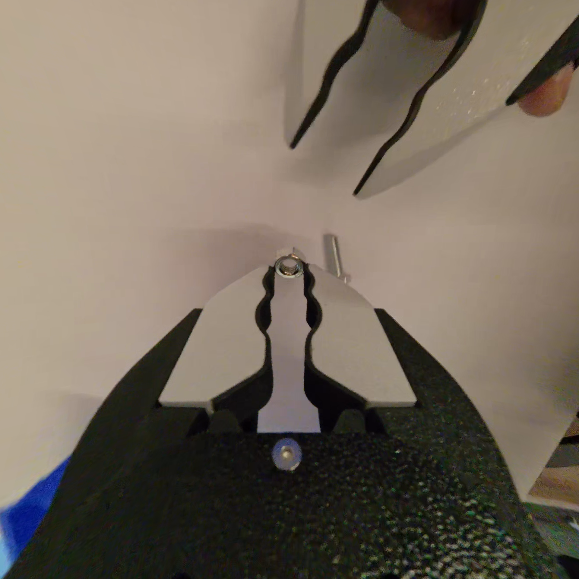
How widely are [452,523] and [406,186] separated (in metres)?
0.186

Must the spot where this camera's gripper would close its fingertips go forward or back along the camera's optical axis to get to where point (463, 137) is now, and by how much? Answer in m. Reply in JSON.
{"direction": "back", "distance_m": 0.056}

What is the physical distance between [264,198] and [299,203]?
28 millimetres

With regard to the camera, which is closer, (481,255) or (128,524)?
(128,524)

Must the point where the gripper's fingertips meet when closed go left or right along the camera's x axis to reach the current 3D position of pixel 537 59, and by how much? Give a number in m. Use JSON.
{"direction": "right", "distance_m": 0.075}

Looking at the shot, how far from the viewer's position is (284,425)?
0.823 feet

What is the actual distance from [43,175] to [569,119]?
379 millimetres

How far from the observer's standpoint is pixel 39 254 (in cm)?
21.5

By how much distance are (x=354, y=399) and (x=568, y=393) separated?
28.1 cm

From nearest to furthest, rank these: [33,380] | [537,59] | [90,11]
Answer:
1. [537,59]
2. [90,11]
3. [33,380]

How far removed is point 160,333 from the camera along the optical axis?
0.230 metres

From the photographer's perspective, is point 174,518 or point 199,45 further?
point 199,45

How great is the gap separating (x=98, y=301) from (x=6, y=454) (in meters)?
0.267

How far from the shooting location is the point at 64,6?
6.31 inches

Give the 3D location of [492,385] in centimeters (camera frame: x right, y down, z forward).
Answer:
(18.3, 8.7, 21.9)

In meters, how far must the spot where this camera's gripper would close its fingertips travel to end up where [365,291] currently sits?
0.087

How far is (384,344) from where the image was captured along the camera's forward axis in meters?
0.082

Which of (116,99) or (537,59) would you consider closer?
(537,59)

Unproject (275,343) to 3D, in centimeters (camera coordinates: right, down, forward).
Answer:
(-1.3, 5.0, 22.3)

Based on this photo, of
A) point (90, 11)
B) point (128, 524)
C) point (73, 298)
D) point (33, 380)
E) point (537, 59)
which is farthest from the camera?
point (33, 380)

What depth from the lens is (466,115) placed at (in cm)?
8.4

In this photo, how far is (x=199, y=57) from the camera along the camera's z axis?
163 millimetres

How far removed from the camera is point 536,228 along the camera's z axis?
17.7 cm

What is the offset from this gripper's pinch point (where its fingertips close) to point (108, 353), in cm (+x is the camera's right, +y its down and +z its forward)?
(-18.0, 7.3, 9.7)

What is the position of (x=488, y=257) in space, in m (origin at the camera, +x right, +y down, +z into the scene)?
(0.152, -0.024, 0.186)

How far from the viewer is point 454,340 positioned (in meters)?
0.208

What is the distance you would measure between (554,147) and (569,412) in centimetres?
22.9
